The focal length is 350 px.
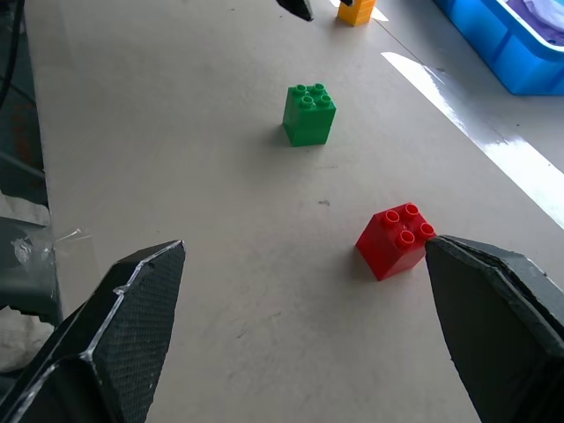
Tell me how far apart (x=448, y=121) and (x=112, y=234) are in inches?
12.23

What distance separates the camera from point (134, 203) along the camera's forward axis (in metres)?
0.235

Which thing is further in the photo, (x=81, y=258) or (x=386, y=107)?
(x=386, y=107)

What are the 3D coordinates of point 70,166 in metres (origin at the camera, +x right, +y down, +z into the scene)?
(-0.149, -0.032, 0.246)

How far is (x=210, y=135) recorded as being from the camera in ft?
0.927

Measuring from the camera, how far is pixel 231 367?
0.594 ft

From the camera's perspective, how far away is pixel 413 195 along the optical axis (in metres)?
0.270

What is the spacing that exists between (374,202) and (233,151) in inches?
4.59

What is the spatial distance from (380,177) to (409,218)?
73mm

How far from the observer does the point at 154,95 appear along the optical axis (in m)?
0.301

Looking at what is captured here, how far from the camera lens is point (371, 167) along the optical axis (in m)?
0.283

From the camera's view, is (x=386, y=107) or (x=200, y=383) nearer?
(x=200, y=383)

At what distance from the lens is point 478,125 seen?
0.336 m

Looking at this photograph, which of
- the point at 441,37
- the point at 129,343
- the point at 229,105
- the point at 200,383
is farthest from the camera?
the point at 441,37

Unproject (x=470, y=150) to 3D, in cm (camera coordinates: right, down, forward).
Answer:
(17.3, -5.6, 31.1)

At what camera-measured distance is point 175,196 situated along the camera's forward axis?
0.242m

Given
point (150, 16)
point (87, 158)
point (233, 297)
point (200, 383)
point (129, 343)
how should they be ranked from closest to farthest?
point (129, 343)
point (200, 383)
point (233, 297)
point (87, 158)
point (150, 16)

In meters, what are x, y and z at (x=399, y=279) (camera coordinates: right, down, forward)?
(0.078, 0.044, 0.224)

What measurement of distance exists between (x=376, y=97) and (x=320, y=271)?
204 millimetres

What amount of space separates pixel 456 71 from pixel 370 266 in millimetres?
287

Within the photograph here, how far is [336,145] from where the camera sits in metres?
0.294

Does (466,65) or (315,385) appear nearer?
(315,385)

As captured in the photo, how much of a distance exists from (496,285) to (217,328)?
0.507 feet
